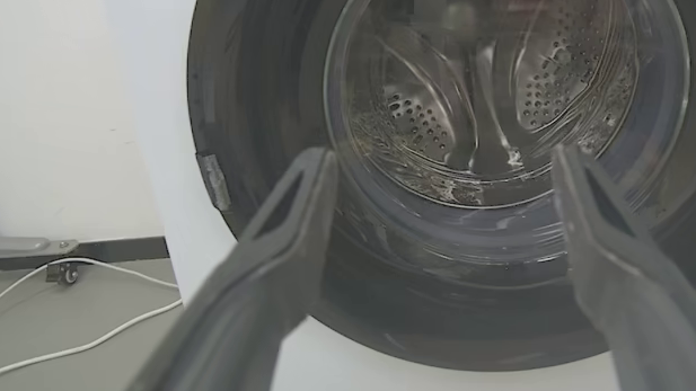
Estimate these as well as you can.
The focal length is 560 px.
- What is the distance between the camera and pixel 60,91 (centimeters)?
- Approximately 111.4 cm.
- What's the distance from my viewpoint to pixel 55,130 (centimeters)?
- Approximately 115.3 cm.
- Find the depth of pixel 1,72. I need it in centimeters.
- 110.4 cm or so.
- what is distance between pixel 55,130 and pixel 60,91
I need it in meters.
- Roughly 0.080 m.
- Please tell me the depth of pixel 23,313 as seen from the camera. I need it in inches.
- Pixel 23,313 sits about 46.2 in away.
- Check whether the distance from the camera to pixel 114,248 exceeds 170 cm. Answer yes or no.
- No.
